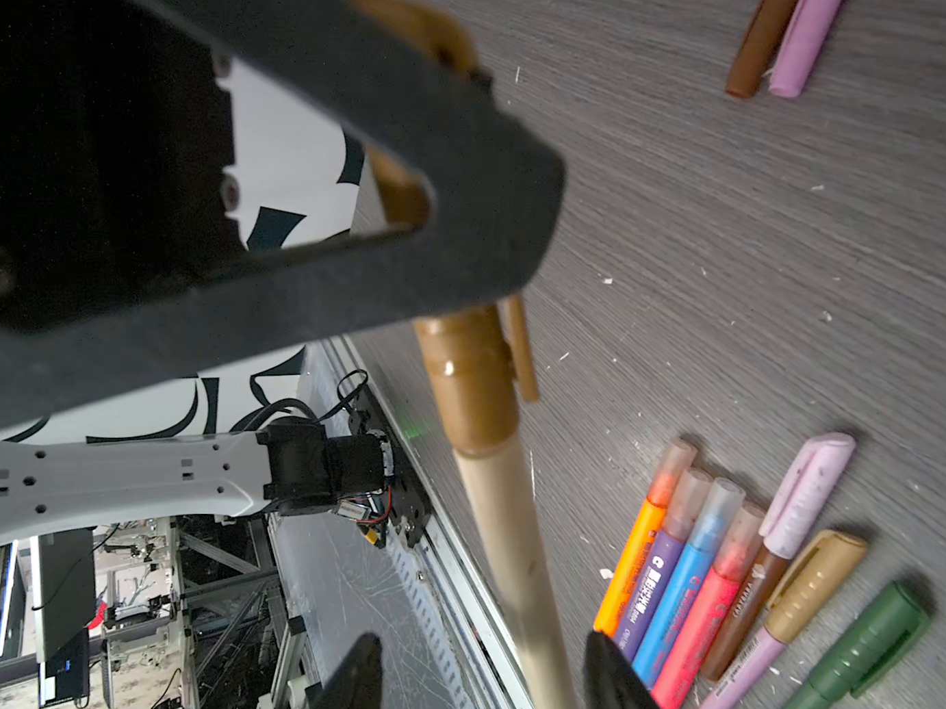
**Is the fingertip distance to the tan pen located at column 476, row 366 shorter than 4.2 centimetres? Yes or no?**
no

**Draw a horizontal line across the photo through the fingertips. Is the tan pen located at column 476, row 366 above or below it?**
above

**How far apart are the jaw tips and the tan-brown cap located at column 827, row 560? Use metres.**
0.180 metres

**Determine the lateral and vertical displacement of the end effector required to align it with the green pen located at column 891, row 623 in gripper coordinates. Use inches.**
right by 6.3 inches and down by 2.8 inches

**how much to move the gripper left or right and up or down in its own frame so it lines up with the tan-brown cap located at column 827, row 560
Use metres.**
right by 0.148 metres and down by 0.061 metres

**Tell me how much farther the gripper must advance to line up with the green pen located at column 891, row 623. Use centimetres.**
6.0 centimetres

